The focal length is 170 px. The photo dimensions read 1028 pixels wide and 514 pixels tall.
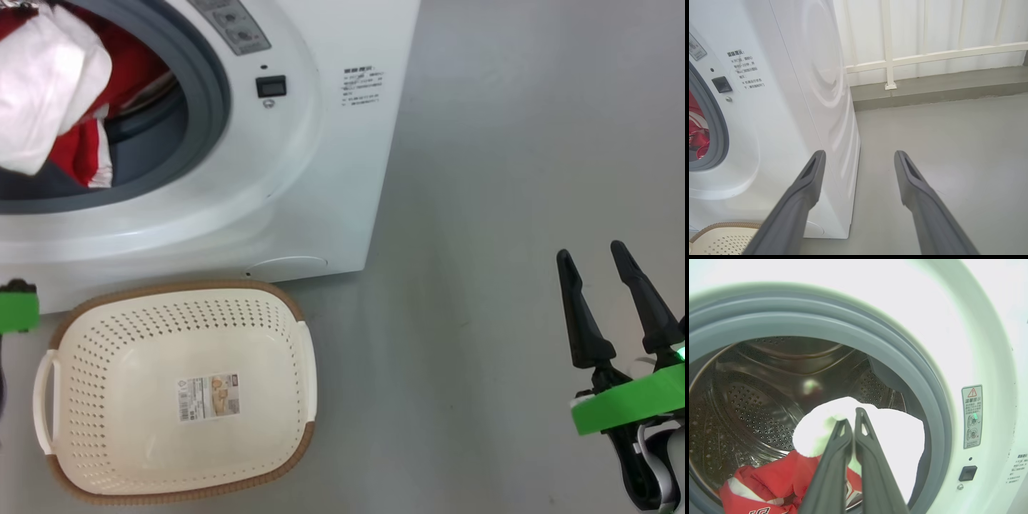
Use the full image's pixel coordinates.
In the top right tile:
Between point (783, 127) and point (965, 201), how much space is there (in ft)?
1.871

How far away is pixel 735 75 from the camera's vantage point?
0.718 feet

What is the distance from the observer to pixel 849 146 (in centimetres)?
59.3

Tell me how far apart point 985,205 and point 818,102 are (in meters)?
0.567

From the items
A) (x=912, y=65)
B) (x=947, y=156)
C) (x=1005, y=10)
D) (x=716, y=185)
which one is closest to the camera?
(x=716, y=185)

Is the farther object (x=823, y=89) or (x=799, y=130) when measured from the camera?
(x=823, y=89)

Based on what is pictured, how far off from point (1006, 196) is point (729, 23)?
0.755 m

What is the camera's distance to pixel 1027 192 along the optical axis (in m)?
0.513

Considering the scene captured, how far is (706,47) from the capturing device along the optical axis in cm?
22.2

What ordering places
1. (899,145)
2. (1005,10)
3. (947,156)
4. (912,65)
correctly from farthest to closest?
(912,65), (1005,10), (899,145), (947,156)

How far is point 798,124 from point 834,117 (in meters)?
0.193

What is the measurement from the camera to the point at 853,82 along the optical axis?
1298mm

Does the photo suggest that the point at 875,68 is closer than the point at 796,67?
No

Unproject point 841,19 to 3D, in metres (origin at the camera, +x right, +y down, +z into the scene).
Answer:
(-0.099, -0.627, 1.056)

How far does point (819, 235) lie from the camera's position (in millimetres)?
459

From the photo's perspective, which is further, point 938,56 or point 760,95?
point 938,56

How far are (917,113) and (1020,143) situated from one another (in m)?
0.473

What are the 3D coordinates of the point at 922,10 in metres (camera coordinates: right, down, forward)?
(0.359, -0.650, 1.013)

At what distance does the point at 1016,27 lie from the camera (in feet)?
3.219

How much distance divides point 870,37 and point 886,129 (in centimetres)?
58.5

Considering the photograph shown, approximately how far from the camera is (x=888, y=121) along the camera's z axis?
100.0cm

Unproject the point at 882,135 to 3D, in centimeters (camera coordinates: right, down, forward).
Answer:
(12.0, 4.2, 89.4)

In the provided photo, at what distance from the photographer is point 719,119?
0.933 feet
